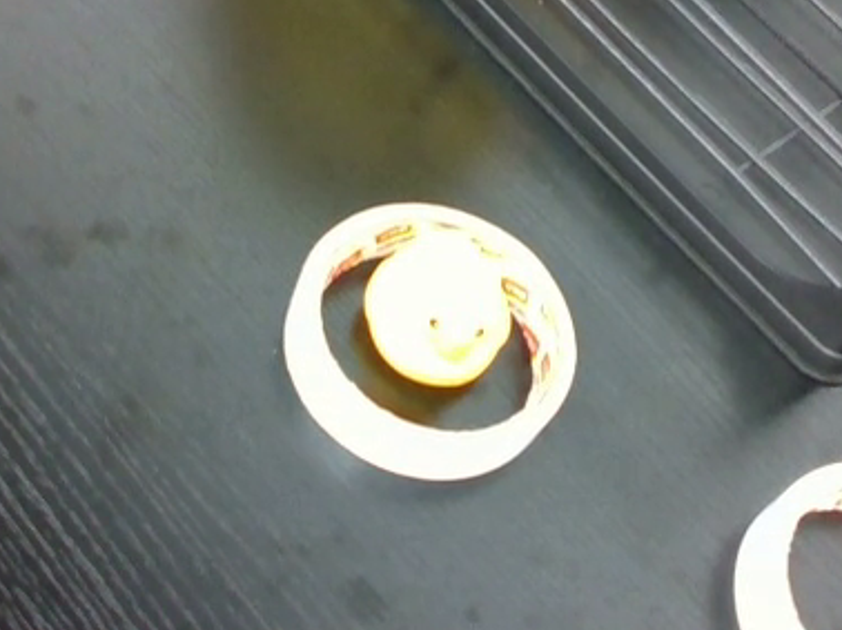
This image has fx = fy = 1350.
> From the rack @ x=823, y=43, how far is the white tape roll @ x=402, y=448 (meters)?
Straight line: 0.290 meters.
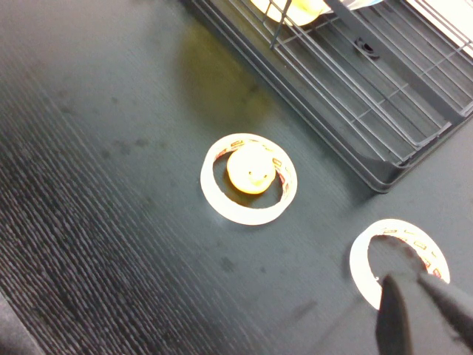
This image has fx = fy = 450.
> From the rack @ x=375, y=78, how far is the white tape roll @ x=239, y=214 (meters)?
Straight line: 0.289 meters.
